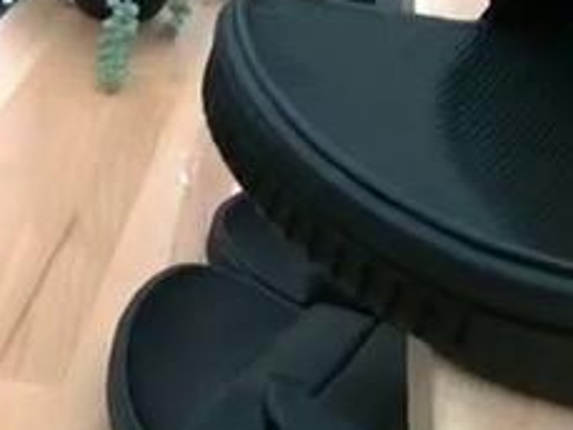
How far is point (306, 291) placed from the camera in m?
0.322

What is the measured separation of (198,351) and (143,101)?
0.764ft

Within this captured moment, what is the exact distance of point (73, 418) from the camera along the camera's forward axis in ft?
0.902

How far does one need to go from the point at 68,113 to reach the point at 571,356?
0.366 meters

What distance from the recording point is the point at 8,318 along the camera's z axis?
1.004ft

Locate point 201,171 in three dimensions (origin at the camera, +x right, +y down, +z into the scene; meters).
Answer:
(-0.046, -0.023, 0.431)

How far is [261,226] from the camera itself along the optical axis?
364 millimetres

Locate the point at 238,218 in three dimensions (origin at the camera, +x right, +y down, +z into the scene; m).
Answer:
(-0.022, 0.002, 0.359)

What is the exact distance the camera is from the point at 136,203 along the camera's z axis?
0.391 metres

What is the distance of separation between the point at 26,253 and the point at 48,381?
0.076 m

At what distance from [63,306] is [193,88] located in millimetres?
221

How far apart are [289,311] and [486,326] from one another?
0.180 metres

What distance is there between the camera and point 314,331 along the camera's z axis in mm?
277

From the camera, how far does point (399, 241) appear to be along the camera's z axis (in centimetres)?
13.5

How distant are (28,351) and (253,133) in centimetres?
18.1

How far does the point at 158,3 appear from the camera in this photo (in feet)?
1.815

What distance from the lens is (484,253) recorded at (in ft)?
0.433

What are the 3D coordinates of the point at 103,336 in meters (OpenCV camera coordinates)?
(-0.073, 0.048, 0.311)
